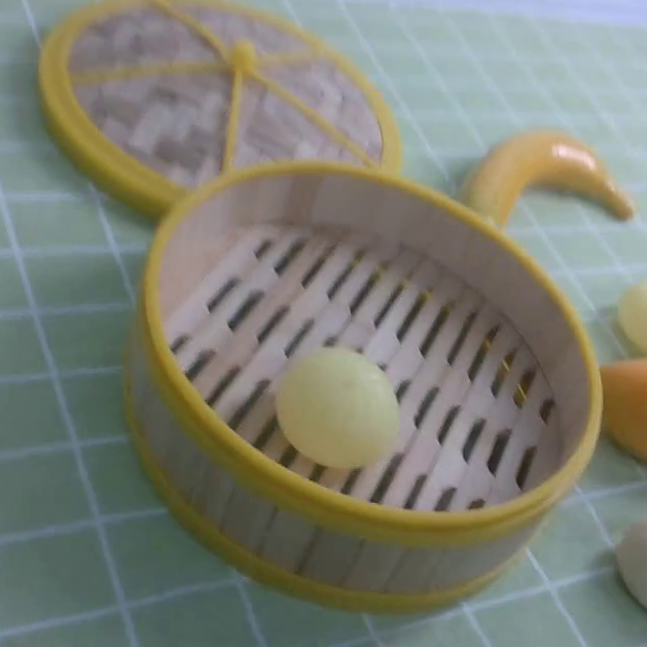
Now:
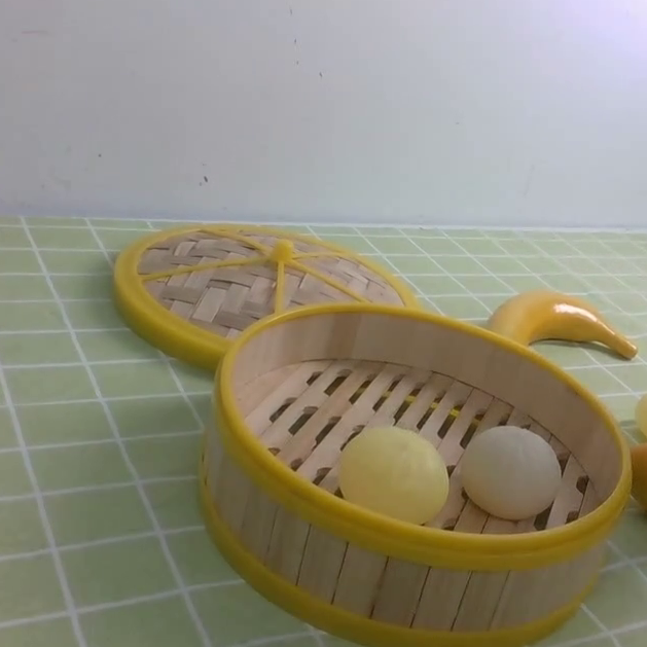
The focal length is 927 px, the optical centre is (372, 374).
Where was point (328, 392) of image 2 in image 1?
[279, 270]
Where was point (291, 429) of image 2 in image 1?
[231, 322]
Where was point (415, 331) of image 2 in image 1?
[390, 198]
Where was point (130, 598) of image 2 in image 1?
[37, 530]
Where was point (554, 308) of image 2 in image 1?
[552, 150]
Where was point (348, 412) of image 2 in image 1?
[298, 300]
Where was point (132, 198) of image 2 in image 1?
out of view
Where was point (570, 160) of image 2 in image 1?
out of view
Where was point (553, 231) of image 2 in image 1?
[570, 23]
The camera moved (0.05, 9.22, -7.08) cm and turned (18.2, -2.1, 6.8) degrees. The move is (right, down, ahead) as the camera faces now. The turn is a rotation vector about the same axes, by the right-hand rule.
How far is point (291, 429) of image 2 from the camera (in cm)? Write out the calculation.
In image 1: (231, 322)
Lens distortion: small
Without the rotation = (231, 322) rotated by (-18.2, 2.1, -6.8) degrees = (274, 637)
Disparity in y = 637 − 429 = 208 px
Pixels from centre = 637 − 374 = 263 px
Depth = (focal length × move down − pixels from centre × move ahead) ÷ disparity = (927 × 9.22 − 263 × (-7.08)) ÷ 208 = (8546.94 − (-1862.04)) ÷ 208 = 10408.98 ÷ 208 = 50.0 cm
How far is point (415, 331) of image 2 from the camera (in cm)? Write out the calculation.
In image 1: (390, 198)
Lens distortion: small
Without the rotation = (390, 198) rotated by (-18.2, 2.1, -6.8) degrees = (421, 492)
Disparity in y = 492 − 331 = 161 px
Pixels from centre = 492 − 374 = 118 px
Depth = (focal length × move down − pixels from centre × move ahead) ÷ disparity = (927 × 9.22 − 118 × (-7.08)) ÷ 161 = (8546.94 − (-835.44)) ÷ 161 = 9382.38 ÷ 161 = 58.3 cm
